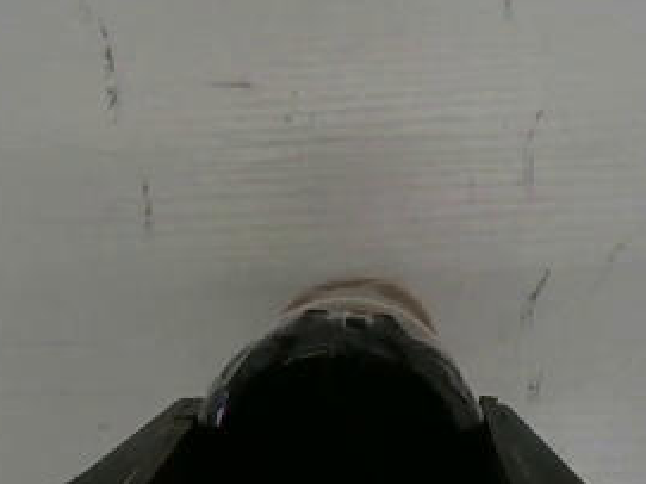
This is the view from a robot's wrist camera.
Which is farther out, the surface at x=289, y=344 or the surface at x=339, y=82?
the surface at x=339, y=82
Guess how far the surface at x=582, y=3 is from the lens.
around 24.7 centimeters
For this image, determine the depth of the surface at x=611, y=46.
around 24.8 centimeters
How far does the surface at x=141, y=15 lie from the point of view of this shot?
around 25.1 centimeters
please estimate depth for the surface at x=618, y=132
around 24.9 centimeters
